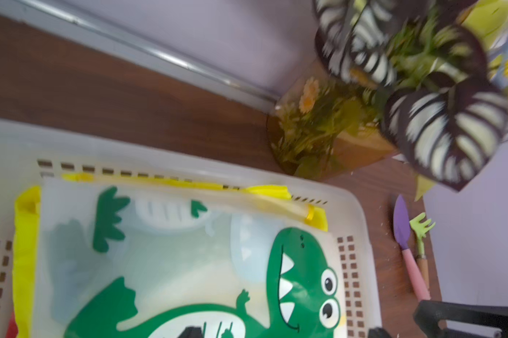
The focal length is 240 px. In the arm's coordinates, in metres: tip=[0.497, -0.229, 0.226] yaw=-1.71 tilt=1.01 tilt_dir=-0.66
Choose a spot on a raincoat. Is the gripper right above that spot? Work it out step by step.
Raincoat: at (171, 260)
Going straight down, the gripper lands at: (202, 312)
Error right in the picture ≈ -0.024 m
Error up in the picture ≈ 0.029 m
Picture right, in the arm's axes = (cos(yaw), sin(yaw)) = (cos(-1.71), sin(-1.71)) = (-0.139, -0.990)
Picture up, in the arm's axes = (-sin(yaw), cos(yaw)) = (0.990, -0.139)
Move = error right · picture right + error up · picture up = -0.024 · (-0.139, -0.990) + 0.029 · (0.990, -0.139) = (0.032, 0.020) m
Target = tip + move = (0.497, -0.229) + (0.032, 0.020) = (0.529, -0.209) m
Length of the move = √(0.032² + 0.020²) = 0.038 m
Lined up (within 0.02 m)? 0.038 ≥ 0.02, so no
